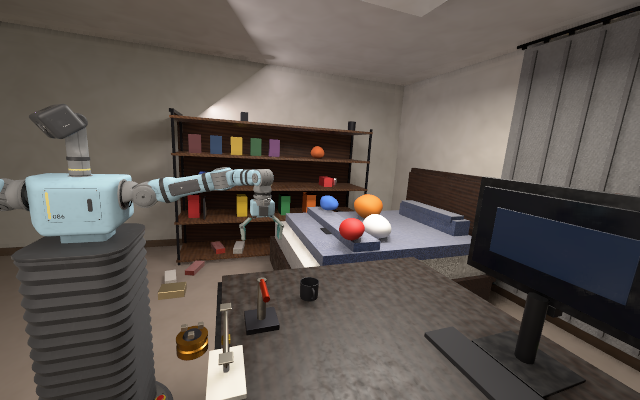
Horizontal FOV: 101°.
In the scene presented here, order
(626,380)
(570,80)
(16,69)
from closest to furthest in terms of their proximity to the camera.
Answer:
(626,380) < (570,80) < (16,69)

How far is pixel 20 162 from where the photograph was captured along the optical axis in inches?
126.13

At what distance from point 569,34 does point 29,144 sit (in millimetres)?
5806

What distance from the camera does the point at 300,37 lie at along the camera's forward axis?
9.454 feet

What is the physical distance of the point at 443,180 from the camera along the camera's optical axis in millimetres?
3258

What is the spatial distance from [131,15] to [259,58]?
1.47 meters

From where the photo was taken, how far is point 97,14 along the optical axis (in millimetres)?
2617

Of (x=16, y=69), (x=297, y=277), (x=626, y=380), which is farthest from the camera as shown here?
(x=16, y=69)

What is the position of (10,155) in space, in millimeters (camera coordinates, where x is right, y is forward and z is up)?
(-3674, 3161, 528)

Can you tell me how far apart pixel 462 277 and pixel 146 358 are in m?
2.62

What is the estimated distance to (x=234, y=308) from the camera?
50.89 inches

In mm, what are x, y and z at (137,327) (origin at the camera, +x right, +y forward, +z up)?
(-751, 1096, -525)

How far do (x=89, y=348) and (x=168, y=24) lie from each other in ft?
9.98

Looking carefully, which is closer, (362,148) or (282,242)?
(282,242)

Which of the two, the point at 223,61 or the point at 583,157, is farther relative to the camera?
the point at 223,61

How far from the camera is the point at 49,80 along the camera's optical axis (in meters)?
3.14

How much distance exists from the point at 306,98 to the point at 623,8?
3311 mm

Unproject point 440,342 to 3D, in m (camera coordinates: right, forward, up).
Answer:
(0.502, 1.109, -0.593)

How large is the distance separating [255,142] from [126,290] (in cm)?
280.2

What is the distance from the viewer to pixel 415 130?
443.7cm

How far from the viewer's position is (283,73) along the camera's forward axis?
3989mm

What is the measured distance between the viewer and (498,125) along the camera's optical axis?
309.2 cm

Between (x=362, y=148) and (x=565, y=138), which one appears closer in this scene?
(x=565, y=138)
